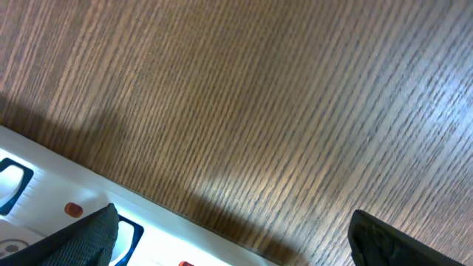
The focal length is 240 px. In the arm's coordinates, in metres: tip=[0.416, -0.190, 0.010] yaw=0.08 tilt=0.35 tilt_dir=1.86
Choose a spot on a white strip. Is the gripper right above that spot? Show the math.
White strip: at (44, 188)
Where the gripper would land: (237, 200)
Error right in the image ~ -0.081 m
Error up in the image ~ 0.010 m
Image right, in the arm's axes = (cos(yaw), sin(yaw)) = (cos(0.08), sin(0.08)) = (0.997, 0.080)
Image up, in the arm's axes = (-sin(yaw), cos(yaw)) = (-0.080, 0.997)
Move = error right * image right + error up * image up = -0.081 * (0.997, 0.080) + 0.010 * (-0.080, 0.997) = (-0.082, 0.003) m
New position = tip + move = (0.416, -0.190) + (-0.082, 0.003) = (0.334, -0.187) m
Distance to move = sqrt((-0.082)**2 + 0.003**2) = 0.082 m
Lined up (within 0.02 m)? 0.082 >= 0.02, so no
